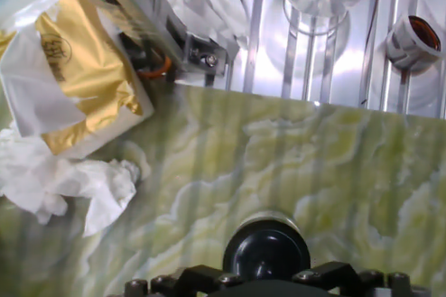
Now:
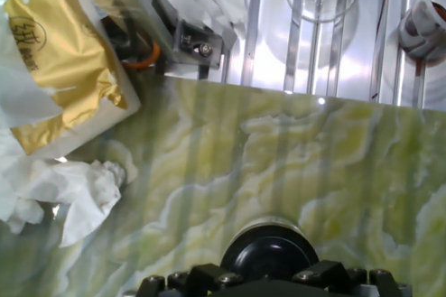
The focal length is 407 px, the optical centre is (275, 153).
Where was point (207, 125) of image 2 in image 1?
[212, 128]
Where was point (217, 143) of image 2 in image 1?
[221, 144]
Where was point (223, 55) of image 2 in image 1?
[227, 65]
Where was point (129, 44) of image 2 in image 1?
[144, 57]
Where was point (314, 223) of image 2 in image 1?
[308, 217]
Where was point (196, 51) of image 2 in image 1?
[203, 61]
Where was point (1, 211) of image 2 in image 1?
[30, 204]
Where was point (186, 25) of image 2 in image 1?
[194, 39]
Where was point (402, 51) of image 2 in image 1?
[388, 62]
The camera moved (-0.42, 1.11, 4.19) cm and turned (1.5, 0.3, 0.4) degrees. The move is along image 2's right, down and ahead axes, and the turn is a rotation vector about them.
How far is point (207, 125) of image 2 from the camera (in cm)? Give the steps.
Same point in image 1: (212, 128)
Lens distortion: small
Corrected for the turn = (212, 128) rotated by (-1.5, -0.3, -0.4) degrees = (210, 139)
Disparity in y = 139 - 125 = 14 px
Pixels from centre = 139 - 153 = -14 px
Depth = (focal length * move down - pixels from centre * move ahead) / disparity = (407 * 1.11 - (-14) * 4.19) / 14 = (451.77 - (-58.66)) / 14 = 510.43 / 14 = 36.5 cm
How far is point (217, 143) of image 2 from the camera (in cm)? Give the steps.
Same point in image 1: (221, 144)
Lens distortion: small
Corrected for the turn = (221, 144) rotated by (-1.5, -0.3, -0.4) degrees = (219, 155)
Disparity in y = 155 - 143 = 12 px
Pixels from centre = 155 - 153 = 2 px
Depth = (focal length * move down - pixels from centre * move ahead) / disparity = (407 * 1.11 - 2 * 4.19) / 12 = (451.77 - 8.38) / 12 = 443.39 / 12 = 36.9 cm
